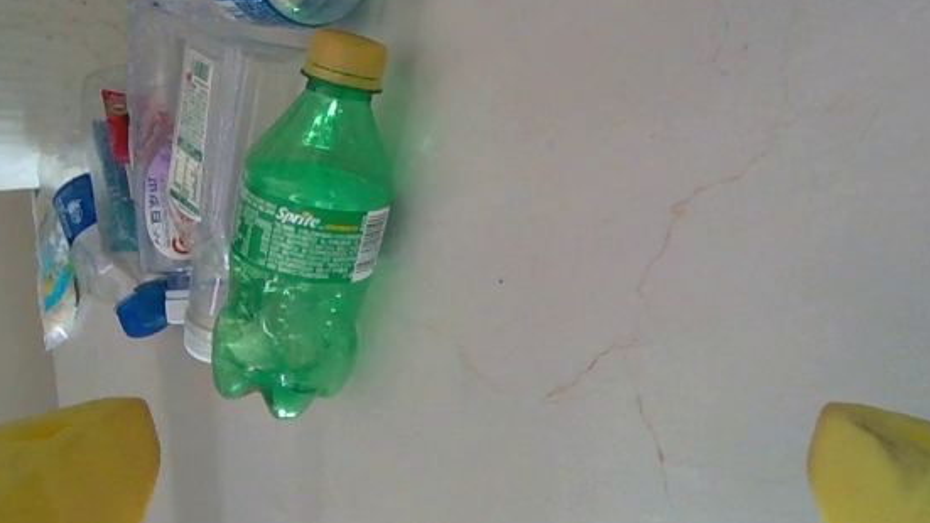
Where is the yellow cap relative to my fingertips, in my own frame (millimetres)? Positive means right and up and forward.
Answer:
(-51, 8, 174)
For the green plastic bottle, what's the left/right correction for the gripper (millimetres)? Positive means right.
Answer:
-62
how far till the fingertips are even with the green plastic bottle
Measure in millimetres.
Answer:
150
